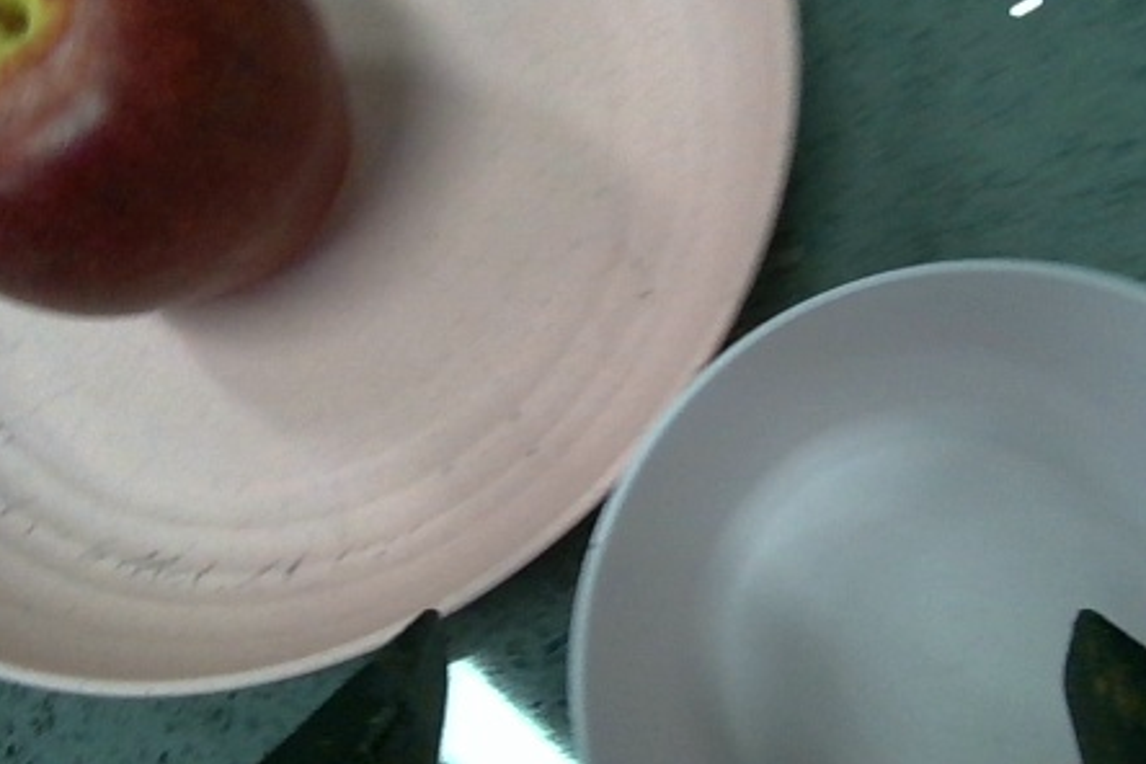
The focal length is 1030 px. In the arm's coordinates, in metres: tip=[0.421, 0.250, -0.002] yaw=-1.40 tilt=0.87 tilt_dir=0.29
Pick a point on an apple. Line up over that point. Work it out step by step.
Apple: at (89, 104)
Where the gripper would land: (757, 698)
Offset right in the picture ≈ -0.093 m
Offset up in the picture ≈ 0.077 m
Picture right, in the arm's axes = (cos(yaw), sin(yaw)) = (cos(-1.40), sin(-1.40)) = (0.170, -0.985)
Picture up, in the arm's axes = (-sin(yaw), cos(yaw)) = (0.985, 0.170)
Move = offset right × picture right + offset up × picture up = -0.093 × (0.170, -0.985) + 0.077 × (0.985, 0.170) = (0.060, 0.105) m
Target = tip + move = (0.421, 0.250) + (0.060, 0.105) = (0.481, 0.355) m
Distance to move = √(0.060² + 0.105²) = 0.121 m
Lined up to begin with (within 0.02 m)? 0.121 ≥ 0.02, so no
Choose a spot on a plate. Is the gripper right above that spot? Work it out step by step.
Plate: at (850, 551)
Where the gripper would land: (757, 698)
Offset right in the picture ≈ 0.018 m
Offset up in the picture ≈ 0.026 m
Picture right, in the arm's axes = (cos(yaw), sin(yaw)) = (cos(-1.40), sin(-1.40)) = (0.170, -0.985)
Picture up, in the arm's axes = (-sin(yaw), cos(yaw)) = (0.985, 0.170)
Move = offset right × picture right + offset up × picture up = 0.018 × (0.170, -0.985) + 0.026 × (0.985, 0.170) = (0.029, -0.013) m
Target = tip + move = (0.421, 0.250) + (0.029, -0.013) = (0.450, 0.237) m
Distance to move = √(0.029² + (-0.013)²) = 0.032 m
Lined up (within 0.02 m)? 0.032 ≥ 0.02, so no
